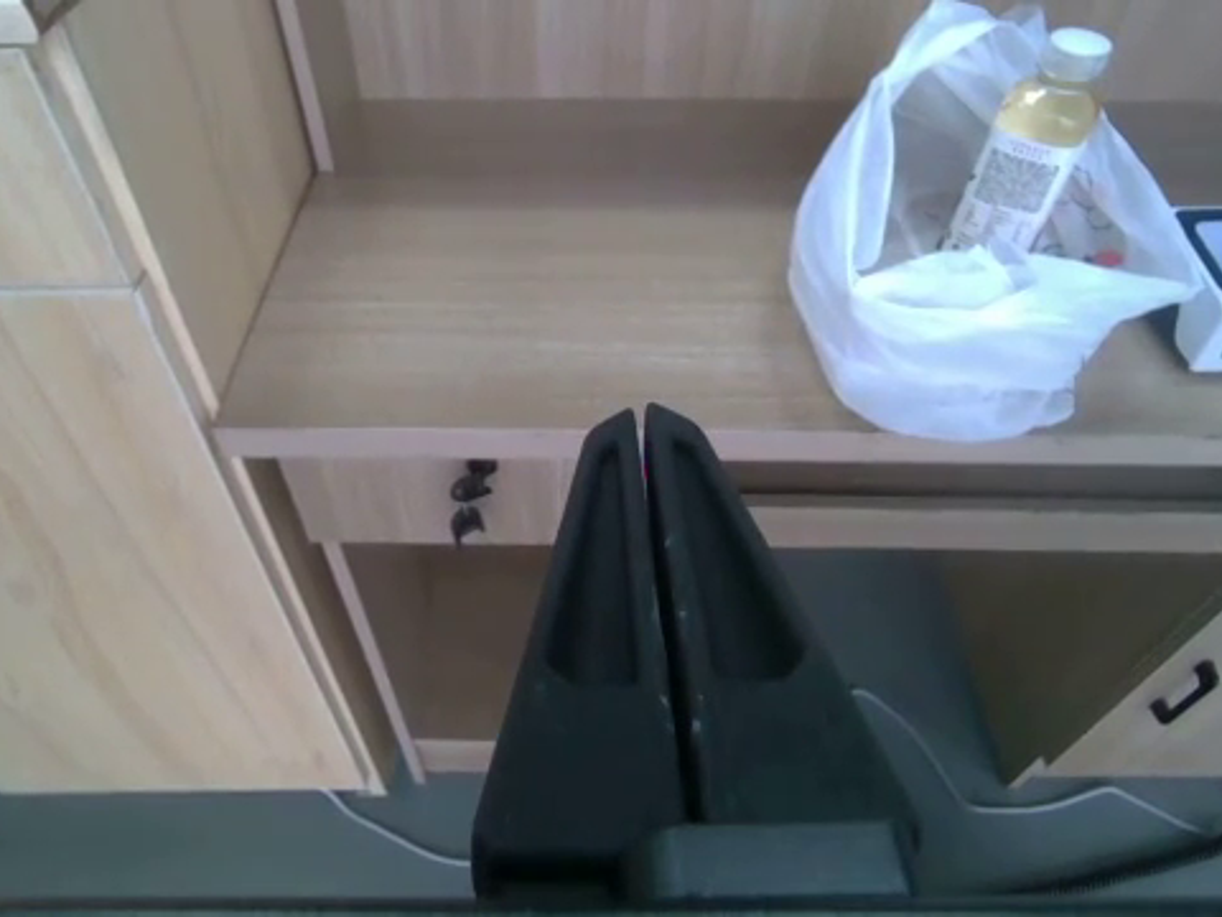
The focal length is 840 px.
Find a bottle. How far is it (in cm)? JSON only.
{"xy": [1047, 118], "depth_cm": 50.3}
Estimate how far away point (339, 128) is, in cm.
68.1
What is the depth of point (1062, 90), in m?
0.497
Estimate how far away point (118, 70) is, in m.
0.386
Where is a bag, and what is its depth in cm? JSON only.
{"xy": [955, 332], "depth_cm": 44.4}
